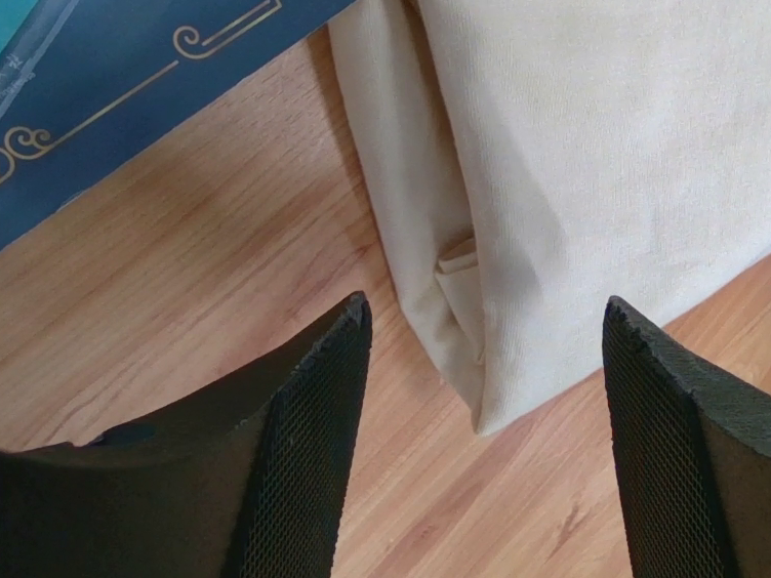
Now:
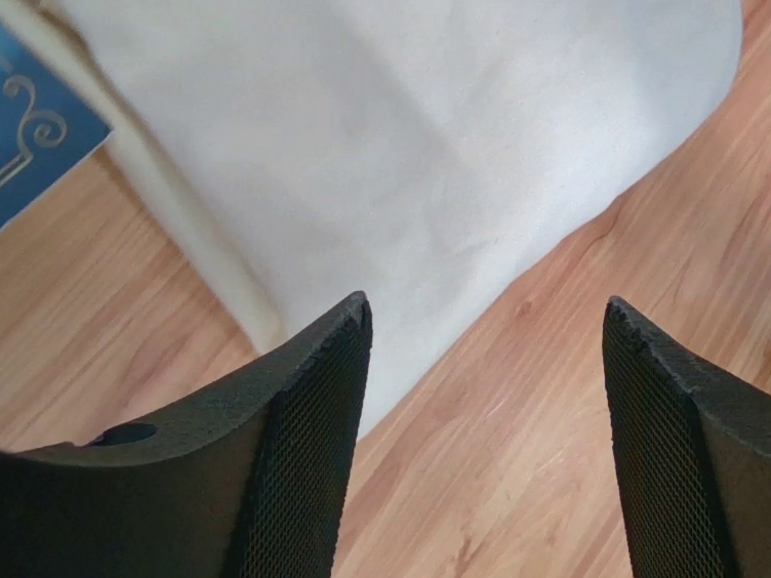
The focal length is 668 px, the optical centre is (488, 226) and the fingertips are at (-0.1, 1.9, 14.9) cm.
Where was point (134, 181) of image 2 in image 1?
[345, 68]
